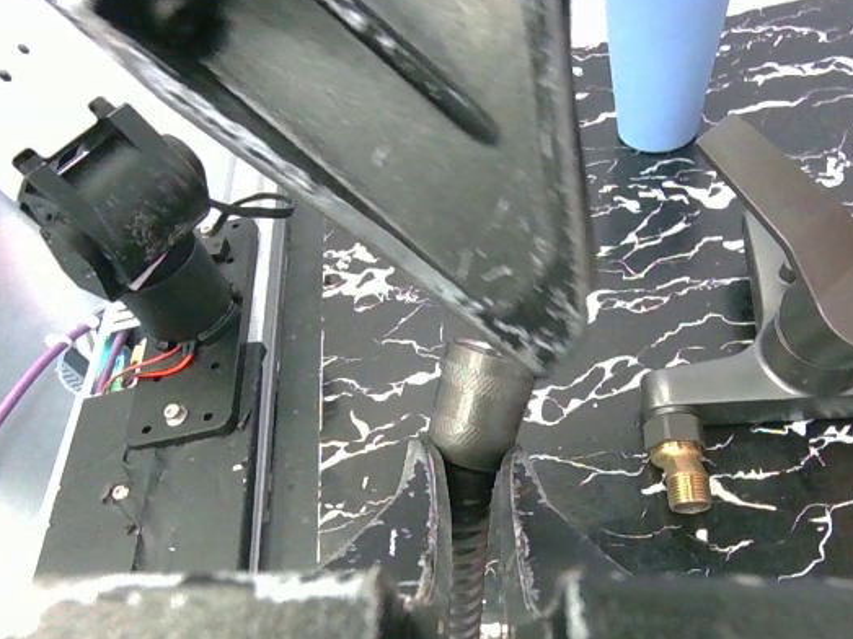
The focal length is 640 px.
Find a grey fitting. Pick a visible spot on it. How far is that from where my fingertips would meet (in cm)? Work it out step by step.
Where the fingertips would meet: pixel (479, 458), depth ≈ 14.9 cm
Grey fitting: pixel (483, 385), depth ≈ 13.4 cm
Forward = object depth - fingertip depth = 13.4 - 14.9 = -1.5 cm
Right of the fingertips ≈ 0.1 cm
Down from the fingertips ≈ -1.7 cm
Distance = sqrt(forward^2 + right^2 + down^2) = sqrt((-1.5)^2 + 0.1^2 + (-1.7)^2) = 2.3 cm
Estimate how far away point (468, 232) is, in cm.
9.3
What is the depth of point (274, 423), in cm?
40.0
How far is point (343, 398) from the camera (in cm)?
39.5
